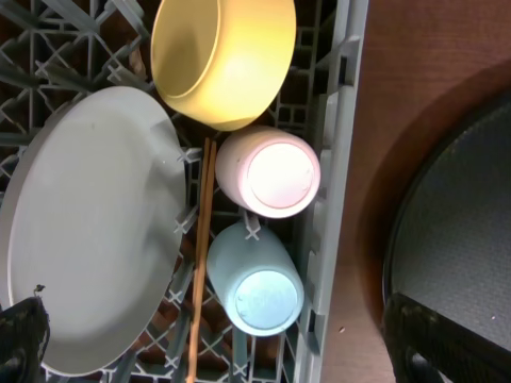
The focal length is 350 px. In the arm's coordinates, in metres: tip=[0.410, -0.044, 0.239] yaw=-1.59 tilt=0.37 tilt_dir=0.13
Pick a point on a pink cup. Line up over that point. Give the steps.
Pink cup: pixel (270, 176)
Spot straight below the gripper: (231, 205)
Gap right in the picture ≈ 0.027 m
Gap up in the picture ≈ 0.033 m
Picture right, in the arm's axes = (cos(yaw), sin(yaw)) = (cos(-1.59), sin(-1.59)) = (-0.019, -1.000)
Picture up, in the arm's axes = (-sin(yaw), cos(yaw)) = (1.000, -0.019)
Move = gap right * picture right + gap up * picture up = 0.027 * (-0.019, -1.000) + 0.033 * (1.000, -0.019) = (0.032, -0.028) m
New position = tip + move = (0.410, -0.044) + (0.032, -0.028) = (0.442, -0.072) m
Distance to move = sqrt(0.032^2 + (-0.028)^2) = 0.043 m
Lined up before the move (within 0.02 m)? 0.043 >= 0.02, so no
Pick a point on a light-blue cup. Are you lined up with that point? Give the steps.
Light-blue cup: pixel (254, 282)
Spot straight below the gripper: (231, 205)
Gap right in the picture ≈ 0.019 m
Gap up in the picture ≈ -0.042 m
Picture right, in the arm's axes = (cos(yaw), sin(yaw)) = (cos(-1.59), sin(-1.59)) = (-0.019, -1.000)
Picture up, in the arm's axes = (-sin(yaw), cos(yaw)) = (1.000, -0.019)
Move = gap right * picture right + gap up * picture up = 0.019 * (-0.019, -1.000) + (-0.042) * (1.000, -0.019) = (-0.042, -0.018) m
New position = tip + move = (0.410, -0.044) + (-0.042, -0.018) = (0.368, -0.062) m
Distance to move = sqrt((-0.042)^2 + (-0.018)^2) = 0.046 m
Lined up (within 0.02 m)? 0.046 >= 0.02, so no
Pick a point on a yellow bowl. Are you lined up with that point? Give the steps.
Yellow bowl: pixel (223, 53)
Spot straight below the gripper: (231, 205)
Gap right in the picture ≈ -0.004 m
Gap up in the picture ≈ 0.106 m
Picture right, in the arm's axes = (cos(yaw), sin(yaw)) = (cos(-1.59), sin(-1.59)) = (-0.019, -1.000)
Picture up, in the arm's axes = (-sin(yaw), cos(yaw)) = (1.000, -0.019)
Move = gap right * picture right + gap up * picture up = -0.004 * (-0.019, -1.000) + 0.106 * (1.000, -0.019) = (0.106, 0.002) m
New position = tip + move = (0.410, -0.044) + (0.106, 0.002) = (0.516, -0.042) m
Distance to move = sqrt(0.106^2 + 0.002^2) = 0.106 m
Lined up (within 0.02 m)? 0.106 >= 0.02, so no
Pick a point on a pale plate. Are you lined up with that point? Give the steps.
Pale plate: pixel (91, 223)
Spot straight below the gripper: (231, 205)
Gap right in the picture ≈ -0.093 m
Gap up in the picture ≈ -0.001 m
Picture right, in the arm's axes = (cos(yaw), sin(yaw)) = (cos(-1.59), sin(-1.59)) = (-0.019, -1.000)
Picture up, in the arm's axes = (-sin(yaw), cos(yaw)) = (1.000, -0.019)
Move = gap right * picture right + gap up * picture up = -0.093 * (-0.019, -1.000) + (-0.001) * (1.000, -0.019) = (0.001, 0.093) m
New position = tip + move = (0.410, -0.044) + (0.001, 0.093) = (0.411, 0.049) m
Distance to move = sqrt(0.001^2 + 0.093^2) = 0.093 m
Lined up (within 0.02 m)? 0.093 >= 0.02, so no
